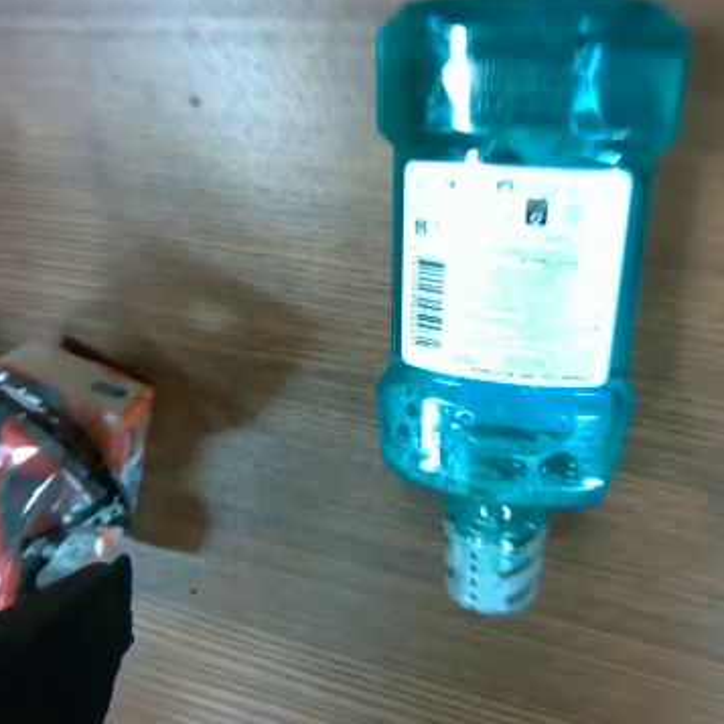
Q1. From where the fingers are now, what move reaches the teal bottle? Give all three directions. A rough figure will do. Answer in a sentence.
A1. The displacement from the fingertips to the teal bottle in the end-effector frame is 2 centimetres to the right, 7 centimetres up and 9 centimetres forward.

